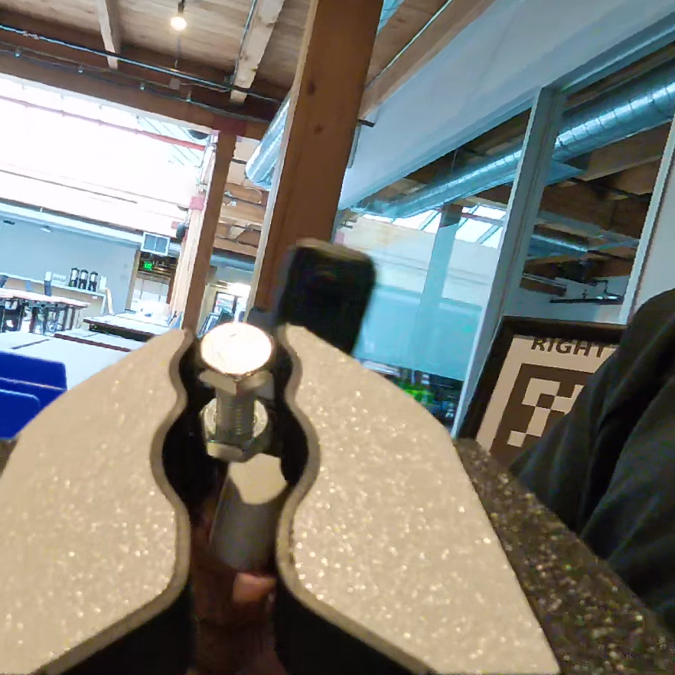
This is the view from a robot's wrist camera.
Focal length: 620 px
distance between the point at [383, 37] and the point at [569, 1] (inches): 69.8
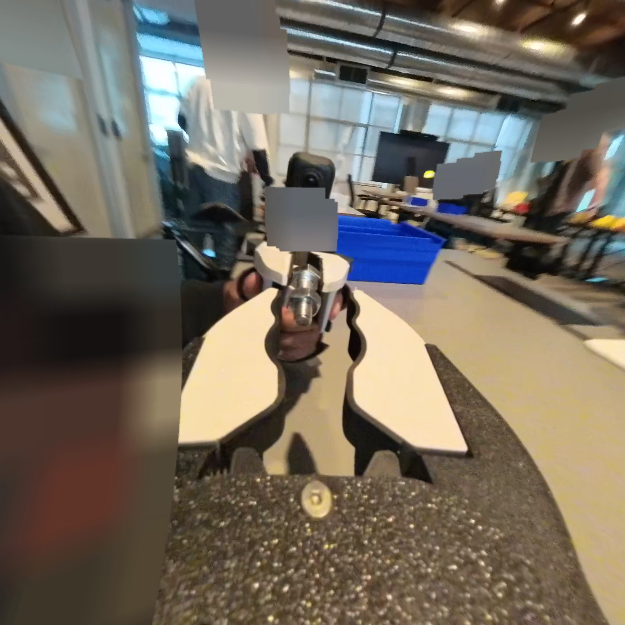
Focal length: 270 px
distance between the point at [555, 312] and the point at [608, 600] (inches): 20.4
